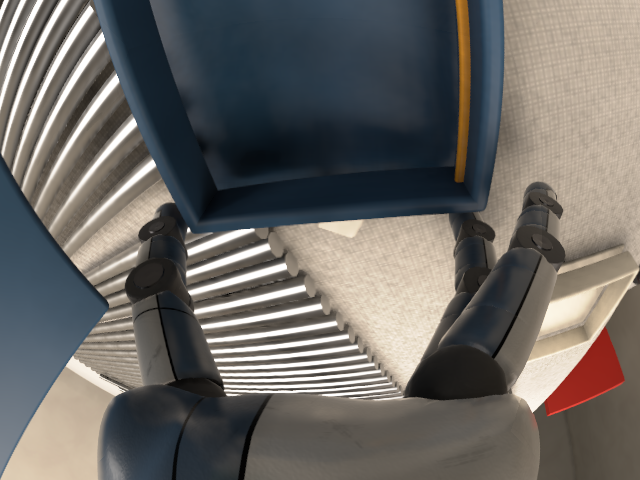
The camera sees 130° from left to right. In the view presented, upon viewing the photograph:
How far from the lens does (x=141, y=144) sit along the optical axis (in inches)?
5.25

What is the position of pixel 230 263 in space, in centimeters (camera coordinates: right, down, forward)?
(-5.7, 1.5, 17.2)

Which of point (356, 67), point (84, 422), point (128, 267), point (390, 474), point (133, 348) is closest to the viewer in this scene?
point (390, 474)

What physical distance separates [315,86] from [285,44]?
0.073ft

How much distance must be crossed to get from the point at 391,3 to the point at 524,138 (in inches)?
3.60

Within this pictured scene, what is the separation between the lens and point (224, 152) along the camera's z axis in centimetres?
13.1

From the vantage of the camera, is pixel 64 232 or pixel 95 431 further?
pixel 95 431

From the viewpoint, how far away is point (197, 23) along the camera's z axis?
0.09 metres

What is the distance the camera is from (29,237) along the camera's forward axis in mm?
61

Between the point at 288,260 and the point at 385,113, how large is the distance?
0.342 feet

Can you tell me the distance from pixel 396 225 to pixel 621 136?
0.16 metres

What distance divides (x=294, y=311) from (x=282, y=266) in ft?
0.17

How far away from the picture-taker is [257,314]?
8.70 inches

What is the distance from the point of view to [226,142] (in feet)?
0.42

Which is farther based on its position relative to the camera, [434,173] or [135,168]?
[135,168]

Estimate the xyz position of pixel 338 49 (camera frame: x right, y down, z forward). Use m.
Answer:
(0.007, -0.076, 0.095)

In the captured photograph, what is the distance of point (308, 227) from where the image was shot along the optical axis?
0.17 metres

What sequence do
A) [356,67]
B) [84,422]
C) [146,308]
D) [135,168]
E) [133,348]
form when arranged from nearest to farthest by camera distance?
[146,308]
[356,67]
[135,168]
[133,348]
[84,422]

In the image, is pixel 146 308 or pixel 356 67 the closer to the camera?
pixel 146 308

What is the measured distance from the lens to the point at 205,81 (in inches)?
4.18

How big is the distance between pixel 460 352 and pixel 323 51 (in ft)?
0.36

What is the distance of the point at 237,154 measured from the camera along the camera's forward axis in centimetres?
13.2

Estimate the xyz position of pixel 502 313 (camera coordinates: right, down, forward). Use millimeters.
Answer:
(36, 14, 46)
